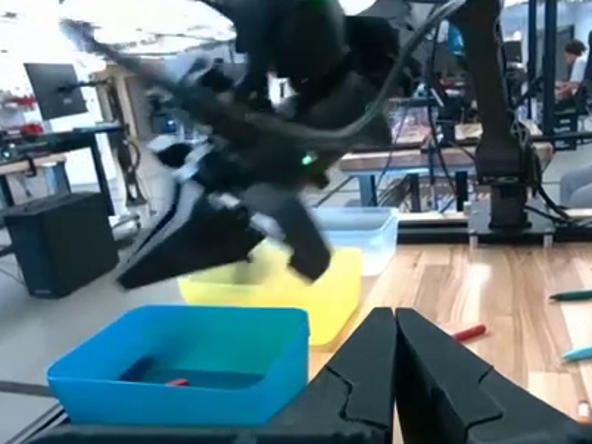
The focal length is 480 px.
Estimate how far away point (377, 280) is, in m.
0.65
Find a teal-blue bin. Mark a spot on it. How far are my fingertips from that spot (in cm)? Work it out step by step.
Where the fingertips would meet: at (400, 332), depth: about 11.0 cm
Teal-blue bin: at (184, 365), depth: about 47.1 cm
Ahead = object depth - fingertip depth = 47.1 - 11.0 = 36.1 cm
Right of the fingertips: about -18.0 cm
Down from the fingertips: about 9.6 cm
Distance = sqrt(ahead^2 + right^2 + down^2) = sqrt(36.1^2 + (-18.0)^2 + 9.6^2) = 41.5 cm
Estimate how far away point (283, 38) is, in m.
0.27
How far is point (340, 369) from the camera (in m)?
0.07
